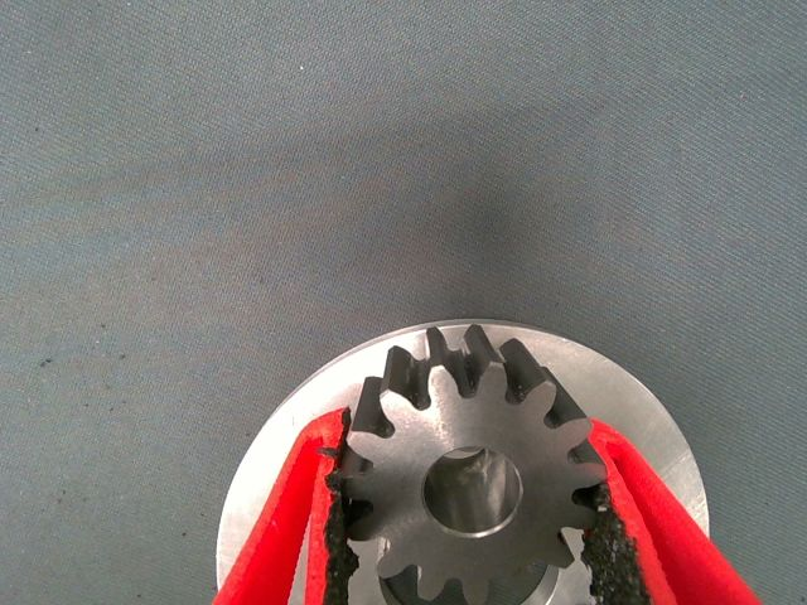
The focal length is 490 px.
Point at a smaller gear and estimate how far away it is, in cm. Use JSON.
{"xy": [467, 485], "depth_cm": 8.3}
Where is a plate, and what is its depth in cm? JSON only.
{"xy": [623, 397], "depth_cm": 13.8}
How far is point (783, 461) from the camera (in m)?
0.151
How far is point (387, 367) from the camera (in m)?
0.086
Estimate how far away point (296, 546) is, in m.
0.073
